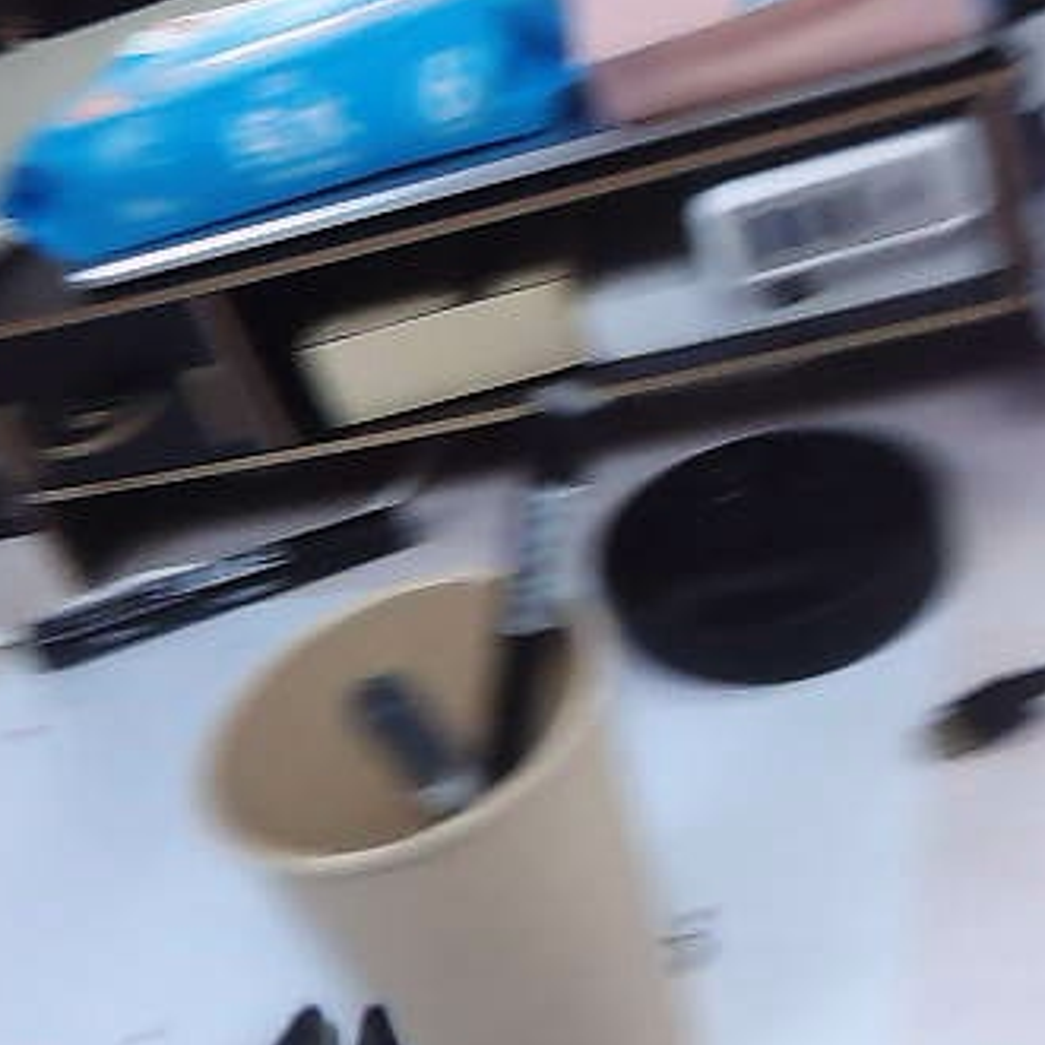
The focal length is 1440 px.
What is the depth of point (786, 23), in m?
0.374
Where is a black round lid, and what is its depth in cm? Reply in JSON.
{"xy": [774, 552], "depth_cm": 40.5}
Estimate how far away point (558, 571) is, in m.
0.237
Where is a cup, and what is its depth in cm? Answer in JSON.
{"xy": [501, 929], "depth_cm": 22.1}
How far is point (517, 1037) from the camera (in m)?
0.235
